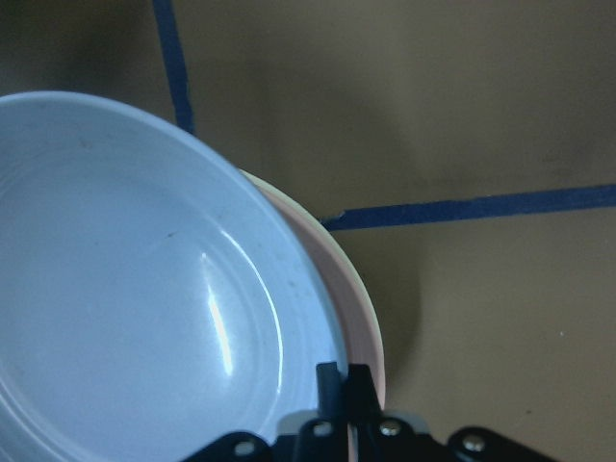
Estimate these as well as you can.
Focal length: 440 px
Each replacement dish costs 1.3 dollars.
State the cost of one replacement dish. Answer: One replacement dish costs 1.3 dollars.
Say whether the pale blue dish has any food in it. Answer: The pale blue dish is empty.
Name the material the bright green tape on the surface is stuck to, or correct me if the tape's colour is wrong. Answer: The tape is dark blue, not green.
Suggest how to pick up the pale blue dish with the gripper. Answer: Grip it gently by the rim.
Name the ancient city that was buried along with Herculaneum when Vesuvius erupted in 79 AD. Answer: Pompeii
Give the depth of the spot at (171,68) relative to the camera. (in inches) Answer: 8.3 inches
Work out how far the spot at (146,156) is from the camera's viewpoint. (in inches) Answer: 7.0 inches
